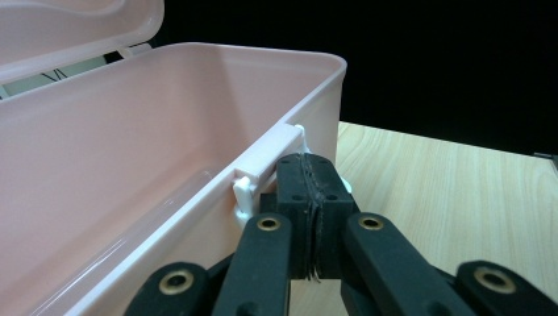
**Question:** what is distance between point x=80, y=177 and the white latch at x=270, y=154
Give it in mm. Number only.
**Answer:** 175

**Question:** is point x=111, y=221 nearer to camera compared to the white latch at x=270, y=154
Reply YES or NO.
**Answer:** NO

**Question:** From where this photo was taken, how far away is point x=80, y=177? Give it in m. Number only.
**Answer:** 0.20

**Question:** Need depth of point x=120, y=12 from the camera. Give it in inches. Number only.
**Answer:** 8

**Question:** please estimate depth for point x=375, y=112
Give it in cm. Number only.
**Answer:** 75

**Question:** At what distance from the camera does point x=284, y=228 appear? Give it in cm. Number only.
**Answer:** 7

